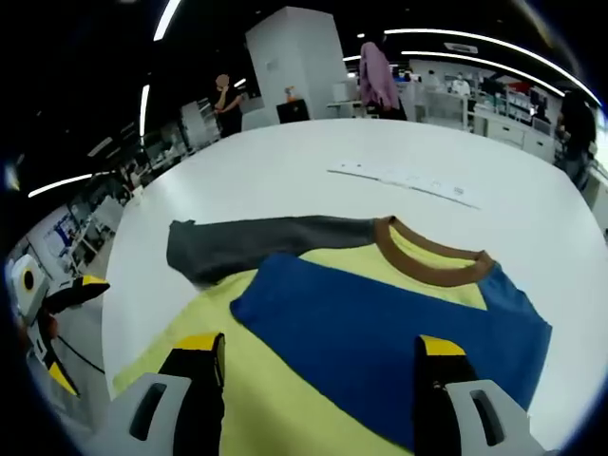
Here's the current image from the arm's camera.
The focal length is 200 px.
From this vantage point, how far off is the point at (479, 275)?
Roughly 0.148 m from the viewpoint.
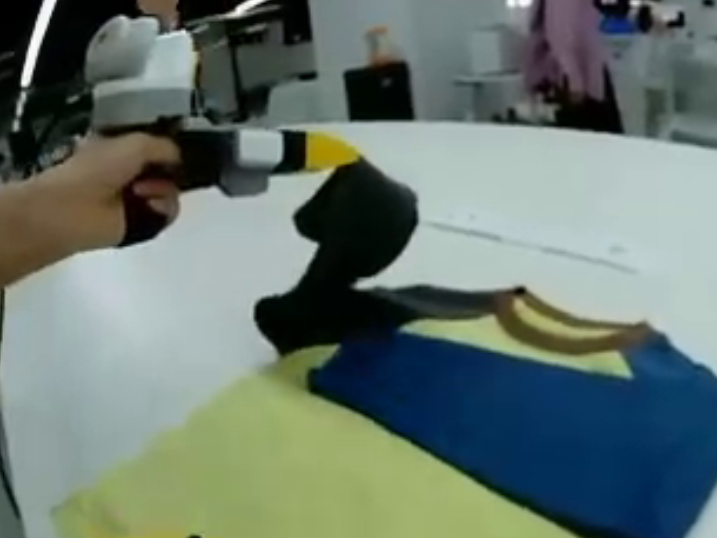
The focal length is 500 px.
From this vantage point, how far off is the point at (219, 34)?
Roughly 5.041 m from the viewpoint.
